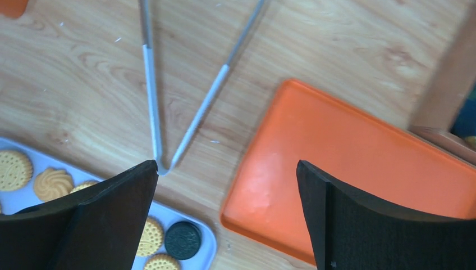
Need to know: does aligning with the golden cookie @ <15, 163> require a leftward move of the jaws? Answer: yes
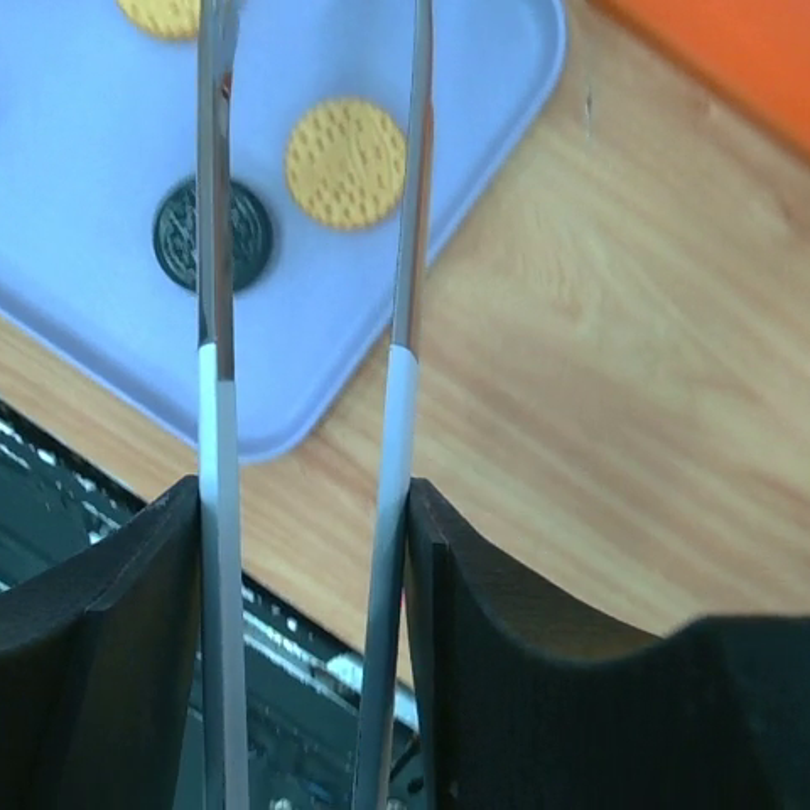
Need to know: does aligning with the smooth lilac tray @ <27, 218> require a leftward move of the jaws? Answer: yes
